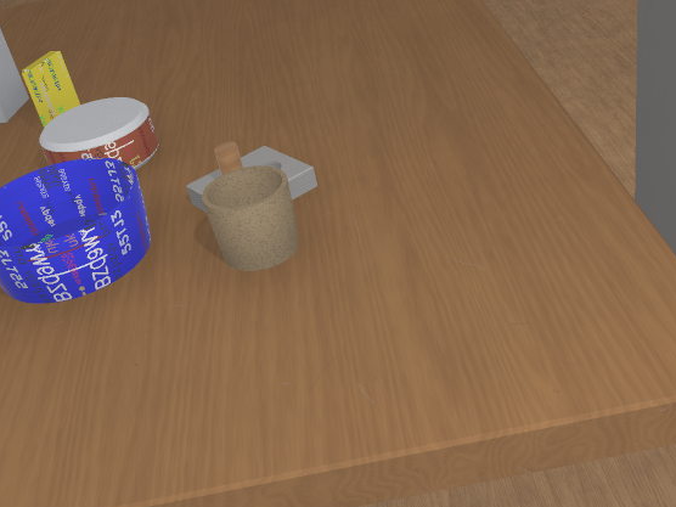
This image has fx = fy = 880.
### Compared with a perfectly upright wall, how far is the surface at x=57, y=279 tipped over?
7 deg

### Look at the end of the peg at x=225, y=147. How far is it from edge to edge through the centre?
15 mm

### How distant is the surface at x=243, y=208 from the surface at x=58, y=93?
317 mm

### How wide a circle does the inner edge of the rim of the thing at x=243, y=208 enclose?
45 mm

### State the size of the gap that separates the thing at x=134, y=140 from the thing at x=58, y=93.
29 mm

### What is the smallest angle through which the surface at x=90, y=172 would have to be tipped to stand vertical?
4 deg

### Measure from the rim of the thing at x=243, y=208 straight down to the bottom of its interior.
41 mm

